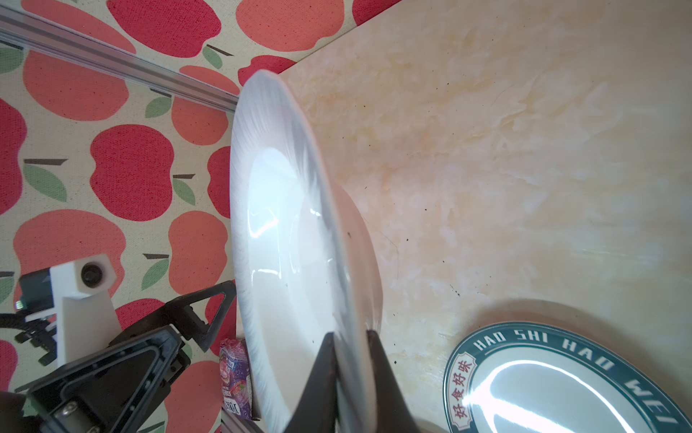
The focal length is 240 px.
1. Which is the closer of the two, the spot at x=146, y=30 or the spot at x=419, y=26?
The spot at x=419, y=26.
2. Any idea how far the spot at x=398, y=26 is from the spot at x=510, y=46?
5.9 inches.
3. Which is the more faraway one, the spot at x=188, y=220 or the spot at x=510, y=46?
The spot at x=188, y=220.
4. Looking at this photo, what's the depth of the spot at x=398, y=26?
13.2 inches.
5. I want to know how far the spot at x=470, y=43 is from the camera.
10.9 inches.
6. depth of the spot at x=561, y=117
8.8 inches.
